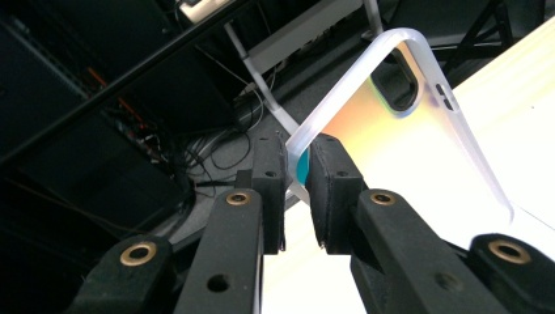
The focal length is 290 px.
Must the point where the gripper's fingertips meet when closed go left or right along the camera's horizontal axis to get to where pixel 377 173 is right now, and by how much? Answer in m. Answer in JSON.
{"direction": "right", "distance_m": 0.047}

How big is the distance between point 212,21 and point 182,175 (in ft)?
3.002

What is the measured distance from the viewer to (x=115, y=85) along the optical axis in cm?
76.3

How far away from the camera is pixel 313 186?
0.323ft

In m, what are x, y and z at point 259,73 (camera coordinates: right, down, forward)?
(-0.092, -0.440, 1.500)

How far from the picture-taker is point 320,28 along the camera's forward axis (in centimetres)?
153.6

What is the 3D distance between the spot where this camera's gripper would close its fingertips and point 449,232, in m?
0.133

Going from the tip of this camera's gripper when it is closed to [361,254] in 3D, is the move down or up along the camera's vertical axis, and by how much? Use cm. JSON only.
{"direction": "down", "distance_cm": 2.4}

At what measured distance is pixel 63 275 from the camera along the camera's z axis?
909mm

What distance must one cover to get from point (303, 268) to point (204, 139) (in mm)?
1630

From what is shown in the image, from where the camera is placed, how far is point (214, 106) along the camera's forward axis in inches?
60.87

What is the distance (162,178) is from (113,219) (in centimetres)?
26.5

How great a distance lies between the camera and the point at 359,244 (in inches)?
3.04

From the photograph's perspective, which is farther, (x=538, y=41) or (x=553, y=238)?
(x=538, y=41)

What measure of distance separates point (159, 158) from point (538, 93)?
5.112 ft

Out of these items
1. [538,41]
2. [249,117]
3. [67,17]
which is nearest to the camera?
[538,41]

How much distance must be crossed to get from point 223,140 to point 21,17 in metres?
1.062

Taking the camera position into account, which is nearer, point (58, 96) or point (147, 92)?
point (58, 96)

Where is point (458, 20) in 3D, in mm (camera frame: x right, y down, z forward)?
(506, -382, 785)

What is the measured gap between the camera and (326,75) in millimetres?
1698

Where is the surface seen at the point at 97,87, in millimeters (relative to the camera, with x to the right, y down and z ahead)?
(-952, -373, 1493)

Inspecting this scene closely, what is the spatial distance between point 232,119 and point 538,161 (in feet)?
4.756

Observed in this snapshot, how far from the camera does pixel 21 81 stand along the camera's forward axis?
1007 millimetres

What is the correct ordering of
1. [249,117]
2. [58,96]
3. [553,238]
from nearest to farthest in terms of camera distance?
[553,238]
[58,96]
[249,117]

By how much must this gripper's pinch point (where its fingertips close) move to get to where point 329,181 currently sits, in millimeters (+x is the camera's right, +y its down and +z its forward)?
(5, 5, -30)

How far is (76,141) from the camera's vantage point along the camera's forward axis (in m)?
1.047
